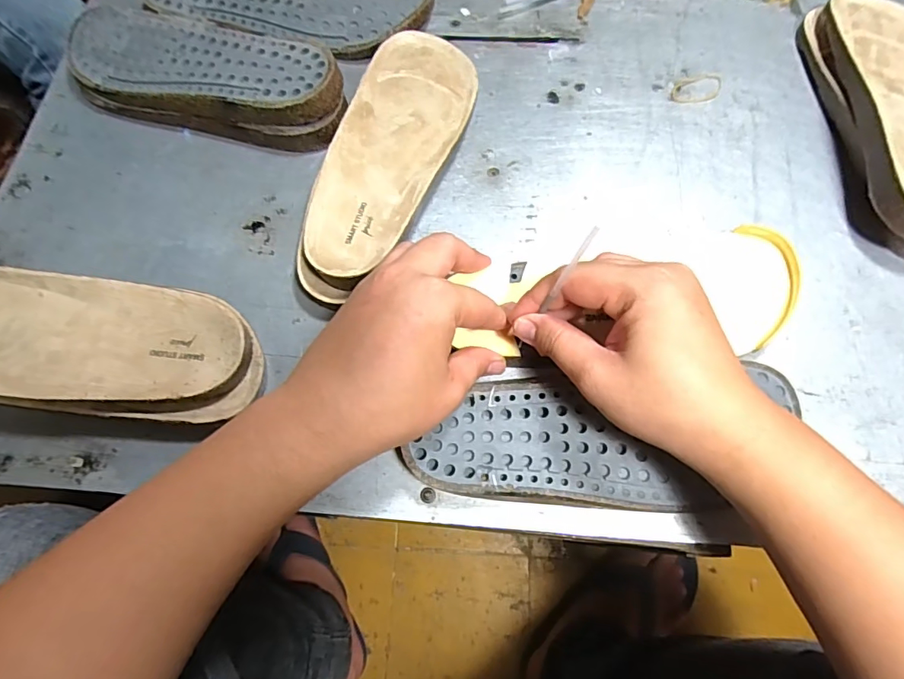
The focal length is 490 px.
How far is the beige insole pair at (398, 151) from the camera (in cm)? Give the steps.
Edge pixels: (444, 39), (316, 298)
Physical size ≈ 24.4 cm
Size in the image = √((444 - 316)² + (298 - 39)²) = 289 px
Distance from the camera = focal length · physical size / size in the image = 490 · 24.4 / 289 = 41.4 cm
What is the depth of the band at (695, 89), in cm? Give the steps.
Edge pixels: (670, 93), (721, 86)
Physical size ≈ 4.8 cm
Size in the image = √((721 - 670)² + (93 - 86)²) = 51 px
Distance from the camera = focal length · physical size / size in the image = 490 · 4.8 / 51 = 46.1 cm
